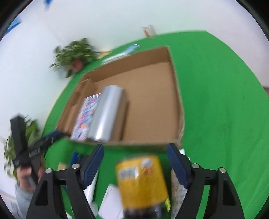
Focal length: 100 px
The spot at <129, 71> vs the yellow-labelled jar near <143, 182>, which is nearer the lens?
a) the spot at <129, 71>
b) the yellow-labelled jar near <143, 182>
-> b)
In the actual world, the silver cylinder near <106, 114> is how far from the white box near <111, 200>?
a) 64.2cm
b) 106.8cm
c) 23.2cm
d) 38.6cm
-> c)
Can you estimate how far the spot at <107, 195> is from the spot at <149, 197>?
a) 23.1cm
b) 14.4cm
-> b)
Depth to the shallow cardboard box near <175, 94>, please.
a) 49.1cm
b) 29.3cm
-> b)
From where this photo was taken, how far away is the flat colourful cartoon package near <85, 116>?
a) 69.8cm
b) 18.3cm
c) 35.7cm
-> c)
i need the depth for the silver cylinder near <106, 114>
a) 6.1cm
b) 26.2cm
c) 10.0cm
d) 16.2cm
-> b)
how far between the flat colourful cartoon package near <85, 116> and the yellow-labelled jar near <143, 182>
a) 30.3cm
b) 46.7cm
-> a)
